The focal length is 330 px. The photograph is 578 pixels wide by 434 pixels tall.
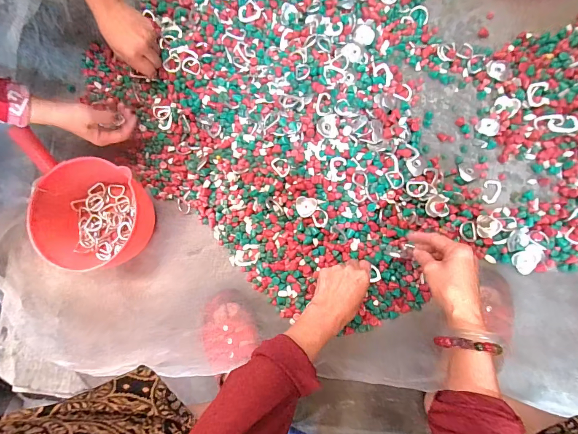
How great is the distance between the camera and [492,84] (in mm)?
561

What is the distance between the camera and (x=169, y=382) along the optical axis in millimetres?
577

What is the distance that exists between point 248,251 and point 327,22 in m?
0.421

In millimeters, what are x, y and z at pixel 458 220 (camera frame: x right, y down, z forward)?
(273, 6, 534)

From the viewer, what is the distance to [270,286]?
0.569 metres

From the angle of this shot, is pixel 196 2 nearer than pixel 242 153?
No

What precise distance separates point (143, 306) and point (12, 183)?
373mm

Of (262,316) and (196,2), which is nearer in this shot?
(262,316)

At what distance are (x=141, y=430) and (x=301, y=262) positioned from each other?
0.314 meters

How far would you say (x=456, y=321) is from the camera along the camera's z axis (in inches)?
14.19

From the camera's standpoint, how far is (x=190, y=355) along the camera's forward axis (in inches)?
20.75

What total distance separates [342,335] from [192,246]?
30.8 cm

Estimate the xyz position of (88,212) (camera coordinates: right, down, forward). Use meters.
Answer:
(-0.385, -0.007, 0.629)

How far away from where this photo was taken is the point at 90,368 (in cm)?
54.3

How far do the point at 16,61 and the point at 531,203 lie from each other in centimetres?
89.8

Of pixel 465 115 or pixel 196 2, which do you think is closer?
pixel 465 115

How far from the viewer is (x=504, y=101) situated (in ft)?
1.816

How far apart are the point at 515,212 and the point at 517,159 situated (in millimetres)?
90

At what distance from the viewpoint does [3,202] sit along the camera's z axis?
2.076ft

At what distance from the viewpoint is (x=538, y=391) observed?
0.446 meters

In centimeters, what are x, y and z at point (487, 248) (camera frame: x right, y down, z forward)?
(31.8, 5.1, 53.0)
